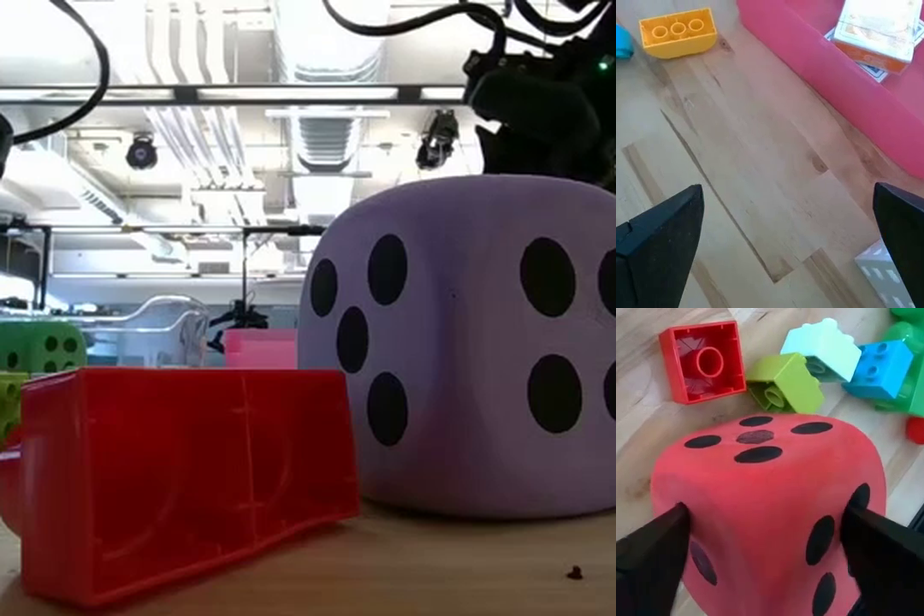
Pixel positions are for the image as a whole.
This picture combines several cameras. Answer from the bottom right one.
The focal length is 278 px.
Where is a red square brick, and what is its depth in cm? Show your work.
Position in the image: (705, 361)
Edge pixels: (665, 368), (741, 353)
Size in the image = √((741 − 665)² + (368 − 353)²) = 77 px
True size ≈ 3.6 cm
Depth = focal length × true size ÷ size in the image = 278 × 3.6 ÷ 77 = 13.0 cm
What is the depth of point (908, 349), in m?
0.18
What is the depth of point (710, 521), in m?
0.09
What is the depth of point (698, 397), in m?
0.13
